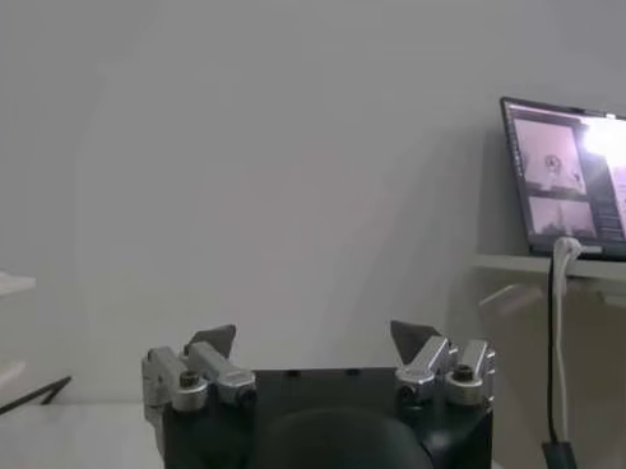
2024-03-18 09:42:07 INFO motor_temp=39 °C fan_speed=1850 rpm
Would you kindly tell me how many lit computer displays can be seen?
There is one lit computer display.
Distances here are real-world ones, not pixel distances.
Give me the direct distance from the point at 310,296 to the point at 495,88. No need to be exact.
About 487 millimeters.
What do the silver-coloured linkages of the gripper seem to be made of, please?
Metal
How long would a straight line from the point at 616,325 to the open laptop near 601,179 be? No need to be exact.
It's about 235 millimeters.
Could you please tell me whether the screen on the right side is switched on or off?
Switched on
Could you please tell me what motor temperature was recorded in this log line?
The recorded motor temperature was 39 °C.
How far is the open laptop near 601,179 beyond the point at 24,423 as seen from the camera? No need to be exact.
By about 227 millimeters.
